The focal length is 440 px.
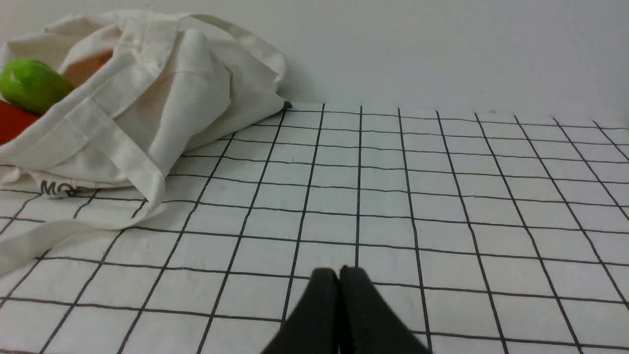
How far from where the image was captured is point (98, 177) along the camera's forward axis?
38.7cm

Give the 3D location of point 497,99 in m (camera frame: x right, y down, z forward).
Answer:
(0.223, -0.111, 0.577)

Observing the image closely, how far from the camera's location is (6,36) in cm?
57.1

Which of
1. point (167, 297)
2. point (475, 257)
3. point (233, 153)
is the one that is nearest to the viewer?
point (167, 297)

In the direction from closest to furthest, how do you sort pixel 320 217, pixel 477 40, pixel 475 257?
pixel 475 257
pixel 320 217
pixel 477 40

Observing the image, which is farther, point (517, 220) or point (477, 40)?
point (477, 40)

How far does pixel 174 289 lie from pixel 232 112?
0.237m

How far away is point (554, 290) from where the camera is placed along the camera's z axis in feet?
1.103

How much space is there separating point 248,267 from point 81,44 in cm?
31.4

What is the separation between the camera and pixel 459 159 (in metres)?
0.488

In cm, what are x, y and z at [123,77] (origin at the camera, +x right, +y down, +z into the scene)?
(-17.7, -9.5, 39.5)

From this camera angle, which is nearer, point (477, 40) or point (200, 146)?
point (200, 146)

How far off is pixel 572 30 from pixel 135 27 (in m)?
0.480

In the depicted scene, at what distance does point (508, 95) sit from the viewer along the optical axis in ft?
1.880

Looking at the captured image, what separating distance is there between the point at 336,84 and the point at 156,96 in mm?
243

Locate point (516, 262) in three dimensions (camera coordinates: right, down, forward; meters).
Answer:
(0.154, 0.062, 0.359)

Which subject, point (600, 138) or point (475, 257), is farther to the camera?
point (600, 138)

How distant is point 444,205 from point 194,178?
243 millimetres

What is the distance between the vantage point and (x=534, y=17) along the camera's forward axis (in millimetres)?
516

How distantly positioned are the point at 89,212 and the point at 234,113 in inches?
7.32

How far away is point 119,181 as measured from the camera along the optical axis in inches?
15.43

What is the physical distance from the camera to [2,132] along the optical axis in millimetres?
366

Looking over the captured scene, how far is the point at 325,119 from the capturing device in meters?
0.558
